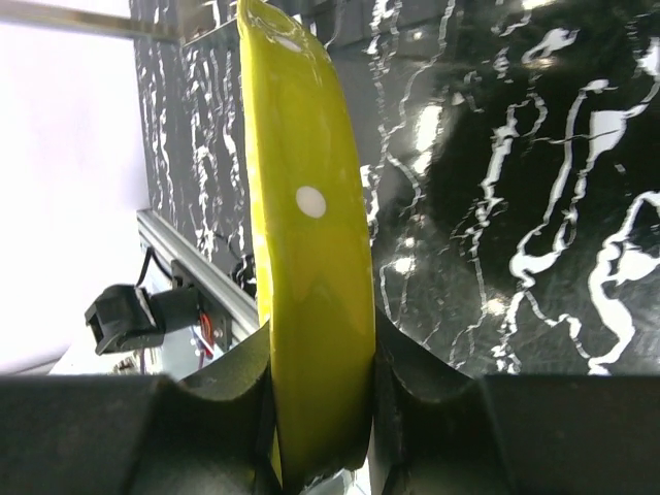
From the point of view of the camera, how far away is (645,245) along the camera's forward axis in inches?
6.97

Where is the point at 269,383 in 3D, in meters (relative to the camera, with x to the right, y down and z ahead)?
(-0.013, 0.027, 0.082)

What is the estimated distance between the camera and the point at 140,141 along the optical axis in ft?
2.35

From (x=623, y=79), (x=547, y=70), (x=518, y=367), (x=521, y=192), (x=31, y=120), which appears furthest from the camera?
(x=31, y=120)

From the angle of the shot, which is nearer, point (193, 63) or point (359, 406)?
point (359, 406)

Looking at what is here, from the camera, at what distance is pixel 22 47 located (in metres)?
0.61

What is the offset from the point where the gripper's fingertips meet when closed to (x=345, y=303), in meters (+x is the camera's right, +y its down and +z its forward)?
(0.004, -0.008, -0.064)

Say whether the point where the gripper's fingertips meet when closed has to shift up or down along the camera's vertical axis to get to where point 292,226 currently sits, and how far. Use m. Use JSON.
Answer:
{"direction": "up", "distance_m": 0.024}

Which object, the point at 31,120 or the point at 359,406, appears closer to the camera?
the point at 359,406

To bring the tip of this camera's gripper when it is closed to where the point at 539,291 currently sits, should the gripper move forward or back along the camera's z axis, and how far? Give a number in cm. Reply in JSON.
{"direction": "forward", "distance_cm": 6.9}

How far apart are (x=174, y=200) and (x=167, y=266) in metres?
0.15

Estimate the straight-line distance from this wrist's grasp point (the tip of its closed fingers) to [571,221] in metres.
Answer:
0.13

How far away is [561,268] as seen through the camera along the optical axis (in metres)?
0.21

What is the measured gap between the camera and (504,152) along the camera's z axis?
216 mm

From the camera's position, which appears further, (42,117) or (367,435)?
(42,117)

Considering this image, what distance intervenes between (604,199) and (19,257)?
0.87 meters

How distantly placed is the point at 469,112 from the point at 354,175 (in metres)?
0.17

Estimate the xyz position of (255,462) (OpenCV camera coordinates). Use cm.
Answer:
(-1.3, 3.5, 6.8)

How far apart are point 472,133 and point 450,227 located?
0.190ft

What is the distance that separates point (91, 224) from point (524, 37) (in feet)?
2.64

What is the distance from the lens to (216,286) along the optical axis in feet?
1.86

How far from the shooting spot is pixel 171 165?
61.0cm

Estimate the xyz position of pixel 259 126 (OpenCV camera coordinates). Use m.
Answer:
(-0.015, -0.026, 0.082)

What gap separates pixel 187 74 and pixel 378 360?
51.4 centimetres

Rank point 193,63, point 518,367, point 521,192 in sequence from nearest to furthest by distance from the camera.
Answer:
point 521,192
point 518,367
point 193,63

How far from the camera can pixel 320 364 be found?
0.273ft

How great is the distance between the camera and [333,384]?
0.281ft
